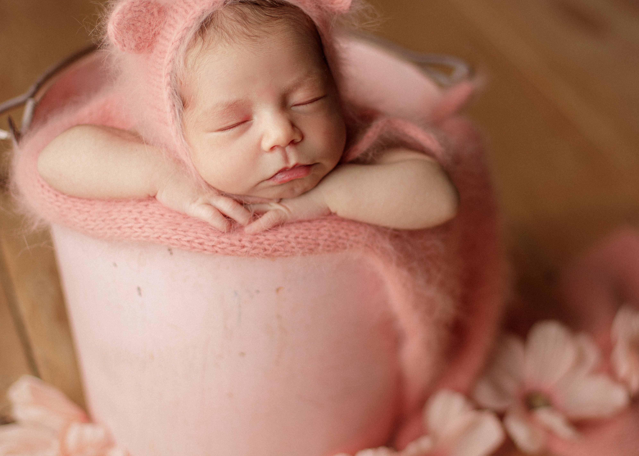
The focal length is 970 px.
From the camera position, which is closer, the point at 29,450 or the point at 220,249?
the point at 220,249

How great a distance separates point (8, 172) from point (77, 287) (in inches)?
13.5

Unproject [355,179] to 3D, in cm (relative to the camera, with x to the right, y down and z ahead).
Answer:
(3, -4, 73)

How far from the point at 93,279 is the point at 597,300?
0.57 m

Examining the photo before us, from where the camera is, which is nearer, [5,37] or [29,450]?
[29,450]

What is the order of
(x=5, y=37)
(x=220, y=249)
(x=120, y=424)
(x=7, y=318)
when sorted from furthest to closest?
(x=5, y=37) > (x=7, y=318) > (x=120, y=424) > (x=220, y=249)

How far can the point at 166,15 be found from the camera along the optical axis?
0.70m

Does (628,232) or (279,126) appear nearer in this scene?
(279,126)

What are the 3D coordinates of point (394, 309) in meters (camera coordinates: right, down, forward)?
(0.06, 0.07, 0.77)

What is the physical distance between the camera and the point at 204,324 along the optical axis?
2.41 feet

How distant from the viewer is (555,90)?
1438mm

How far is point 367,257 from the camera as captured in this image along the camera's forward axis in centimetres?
73

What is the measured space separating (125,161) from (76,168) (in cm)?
4

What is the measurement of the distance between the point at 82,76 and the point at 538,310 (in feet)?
1.81

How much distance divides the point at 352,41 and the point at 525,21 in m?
0.72

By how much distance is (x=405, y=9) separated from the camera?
159cm

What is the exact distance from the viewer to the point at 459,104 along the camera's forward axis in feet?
2.87

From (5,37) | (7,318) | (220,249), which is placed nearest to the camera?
(220,249)

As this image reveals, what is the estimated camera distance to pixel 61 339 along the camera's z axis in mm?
1034

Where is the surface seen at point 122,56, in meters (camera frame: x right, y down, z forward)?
(-0.15, -0.13, 0.74)

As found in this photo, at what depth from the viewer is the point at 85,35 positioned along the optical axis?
4.91 feet

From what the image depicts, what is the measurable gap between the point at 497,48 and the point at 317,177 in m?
0.87

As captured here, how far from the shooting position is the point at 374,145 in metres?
0.79
